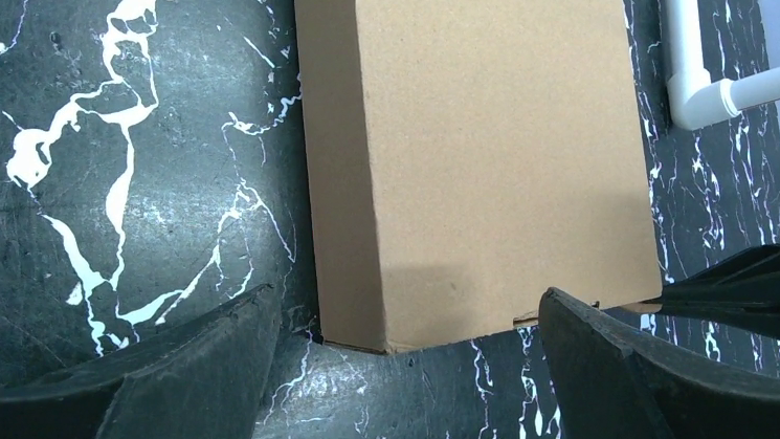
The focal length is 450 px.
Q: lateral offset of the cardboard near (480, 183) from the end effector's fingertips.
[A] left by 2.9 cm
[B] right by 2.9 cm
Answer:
B
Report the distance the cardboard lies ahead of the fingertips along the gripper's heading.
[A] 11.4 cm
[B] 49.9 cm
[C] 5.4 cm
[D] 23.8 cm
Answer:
C
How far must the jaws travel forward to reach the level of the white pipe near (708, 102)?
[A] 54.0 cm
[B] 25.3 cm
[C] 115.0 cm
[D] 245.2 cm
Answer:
B
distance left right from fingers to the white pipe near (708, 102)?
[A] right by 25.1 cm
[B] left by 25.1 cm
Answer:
A
